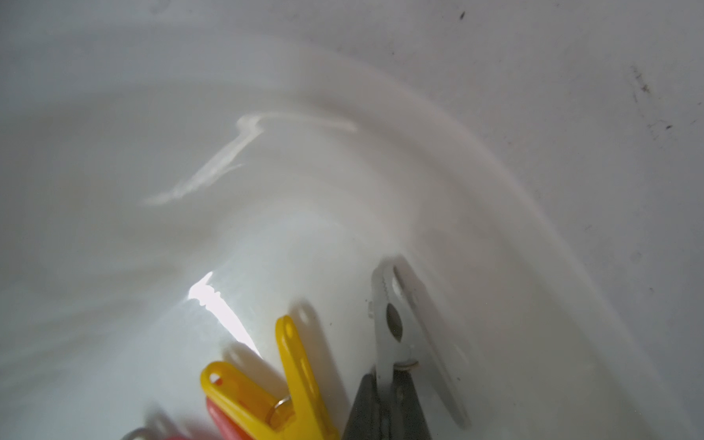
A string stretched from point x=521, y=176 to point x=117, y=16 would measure 6.0 inches.
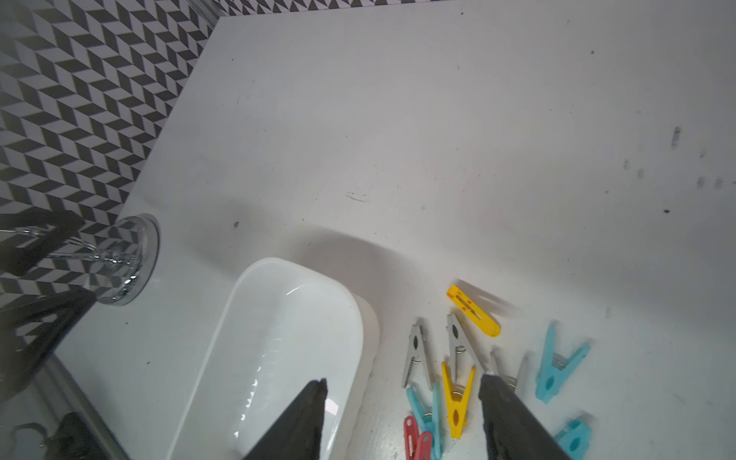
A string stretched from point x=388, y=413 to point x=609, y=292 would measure 8.6 inches.
